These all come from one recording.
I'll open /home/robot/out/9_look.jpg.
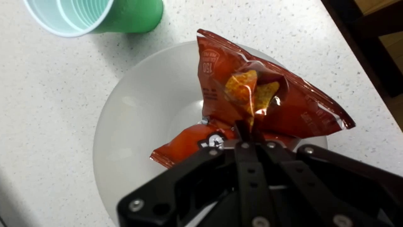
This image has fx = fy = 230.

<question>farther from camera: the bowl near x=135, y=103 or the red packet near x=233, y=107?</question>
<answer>bowl</answer>
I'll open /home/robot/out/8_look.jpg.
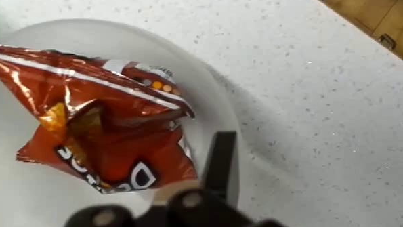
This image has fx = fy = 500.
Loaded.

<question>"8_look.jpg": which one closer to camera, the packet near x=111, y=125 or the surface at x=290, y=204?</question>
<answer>packet near x=111, y=125</answer>
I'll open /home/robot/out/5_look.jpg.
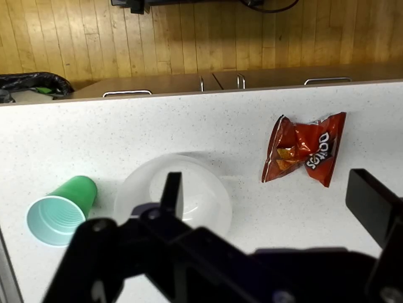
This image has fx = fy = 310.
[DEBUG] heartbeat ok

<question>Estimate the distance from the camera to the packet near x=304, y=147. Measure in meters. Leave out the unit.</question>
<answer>0.523</answer>
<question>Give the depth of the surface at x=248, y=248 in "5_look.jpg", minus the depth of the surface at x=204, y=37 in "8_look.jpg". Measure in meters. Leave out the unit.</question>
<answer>0.275</answer>
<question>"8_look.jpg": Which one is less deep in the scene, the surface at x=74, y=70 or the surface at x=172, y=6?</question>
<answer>surface at x=74, y=70</answer>
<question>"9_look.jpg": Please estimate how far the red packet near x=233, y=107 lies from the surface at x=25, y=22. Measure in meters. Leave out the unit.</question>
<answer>0.359</answer>
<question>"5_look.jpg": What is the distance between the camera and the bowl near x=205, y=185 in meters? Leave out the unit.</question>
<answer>0.601</answer>
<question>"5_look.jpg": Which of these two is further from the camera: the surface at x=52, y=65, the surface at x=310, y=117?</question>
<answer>surface at x=52, y=65</answer>
